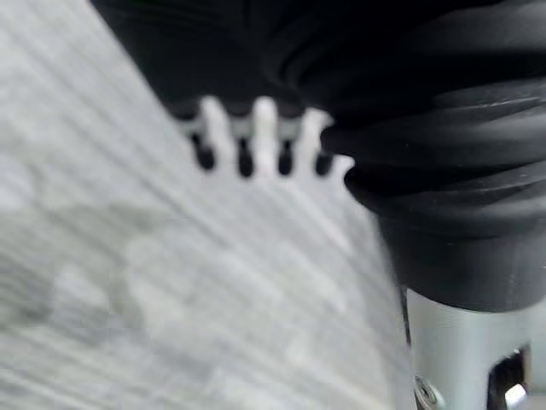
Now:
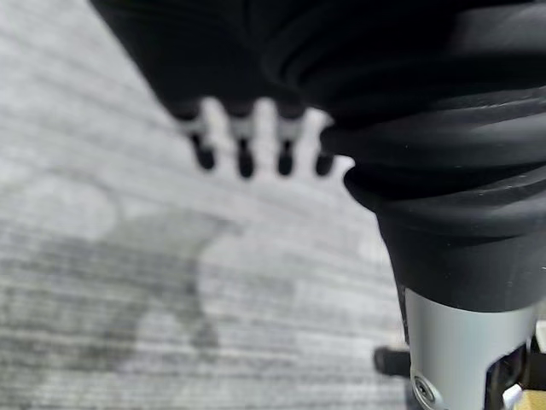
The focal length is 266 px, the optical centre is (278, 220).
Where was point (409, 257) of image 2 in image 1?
on the gripper
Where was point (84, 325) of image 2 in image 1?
out of view
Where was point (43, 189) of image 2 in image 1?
[6, 179]
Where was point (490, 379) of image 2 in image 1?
on the gripper
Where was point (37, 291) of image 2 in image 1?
out of view
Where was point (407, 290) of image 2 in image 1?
on the gripper
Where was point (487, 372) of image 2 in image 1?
on the gripper
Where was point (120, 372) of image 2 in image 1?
out of view
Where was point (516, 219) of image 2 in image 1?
on the gripper
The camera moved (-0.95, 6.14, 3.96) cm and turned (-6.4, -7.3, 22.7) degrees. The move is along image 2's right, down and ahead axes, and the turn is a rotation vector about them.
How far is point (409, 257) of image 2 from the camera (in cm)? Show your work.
In image 1: it moves with the camera, so can't triangulate
Estimated depth ≈ 9.0 cm
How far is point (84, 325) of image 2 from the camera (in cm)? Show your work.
In image 1: out of view, so can't triangulate
Estimated depth ≈ 23.7 cm
